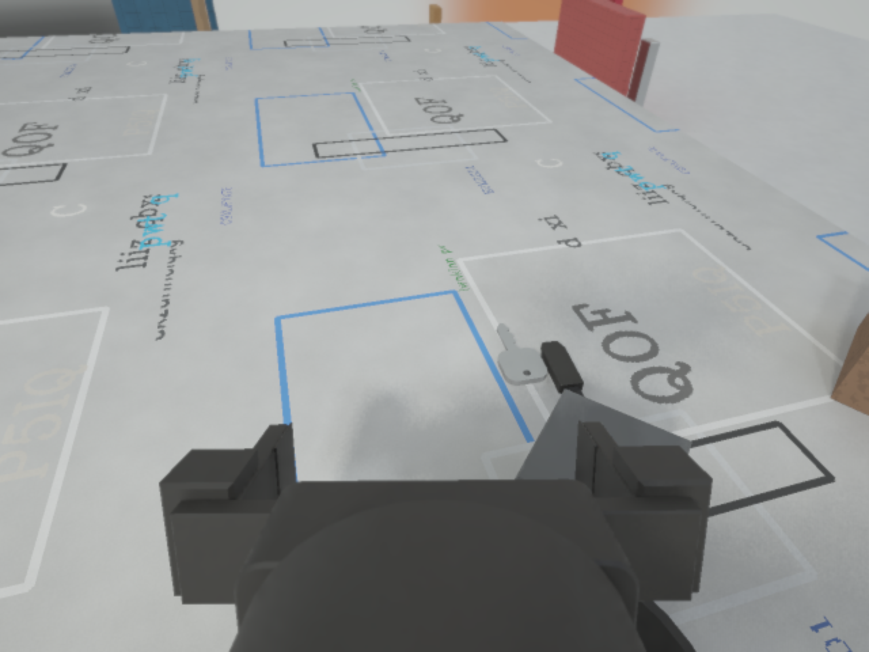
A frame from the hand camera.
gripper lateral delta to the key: right: 4.3cm
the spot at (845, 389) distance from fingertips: 22.2cm
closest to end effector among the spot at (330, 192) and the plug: the plug
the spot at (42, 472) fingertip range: 17.7cm
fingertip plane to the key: 11.9cm
